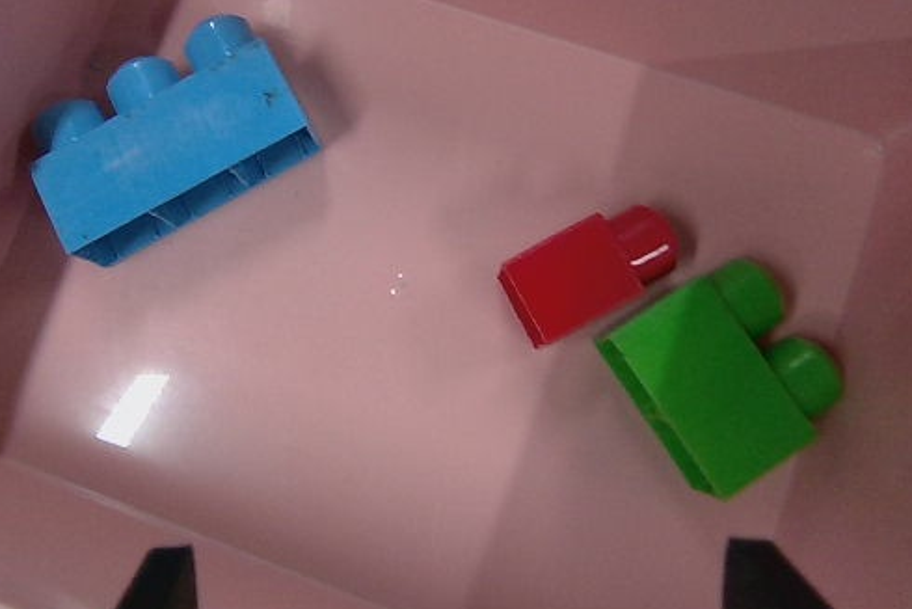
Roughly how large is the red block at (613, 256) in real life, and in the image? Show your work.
Physical span ≈ 6.5 cm
Edges: (514, 309), (671, 226)
Span in pixels = √((671 - 514)² + (309 - 226)²) = 178 px
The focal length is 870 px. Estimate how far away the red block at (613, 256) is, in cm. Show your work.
Distance = focal length · physical span / span in pixels = 870 · 6.5 / 178 = 31.8 cm
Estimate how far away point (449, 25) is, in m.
0.350
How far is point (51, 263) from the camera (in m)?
0.346
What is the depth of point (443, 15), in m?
0.350
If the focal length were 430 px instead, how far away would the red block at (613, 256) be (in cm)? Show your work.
Distance = focal length · physical span / span in pixels = 430 · 6.5 / 178 = 15.7 cm
